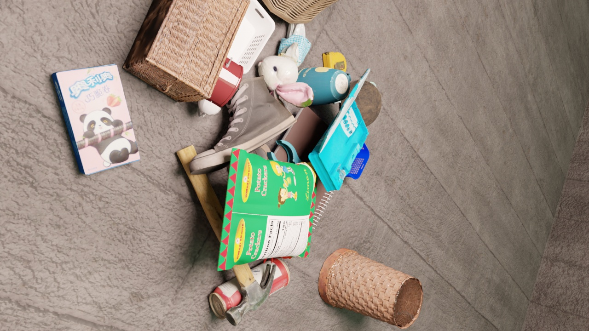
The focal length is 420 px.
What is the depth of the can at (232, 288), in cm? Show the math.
Edge pixels: (210, 309), (287, 267)
Actual size across the view ≈ 17.9 cm
Apparent size = √((287 - 210)² + (309 - 267)²) = 88 px
Depth = focal length · actual size / apparent size = 420 · 17.9 / 88 = 85.4 cm
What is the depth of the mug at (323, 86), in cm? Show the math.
Edge pixels: (297, 80), (351, 79)
Actual size across the view ≈ 11.9 cm
Apparent size = √((351 - 297)² + (80 - 79)²) = 54 px
Depth = focal length · actual size / apparent size = 420 · 11.9 / 54 = 92.6 cm
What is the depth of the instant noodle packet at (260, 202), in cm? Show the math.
Edge pixels: (233, 148), (233, 265)
Actual size across the view ≈ 21.4 cm
Apparent size = 265 - 148 = 117 px
Depth = focal length · actual size / apparent size = 420 · 21.4 / 117 = 76.8 cm
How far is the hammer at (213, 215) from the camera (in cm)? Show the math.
Edge pixels: (189, 145), (242, 319)
Actual size across the view ≈ 33.7 cm
Apparent size = √((242 - 189)² + (319 - 145)²) = 182 px
Depth = focal length · actual size / apparent size = 420 · 33.7 / 182 = 77.8 cm
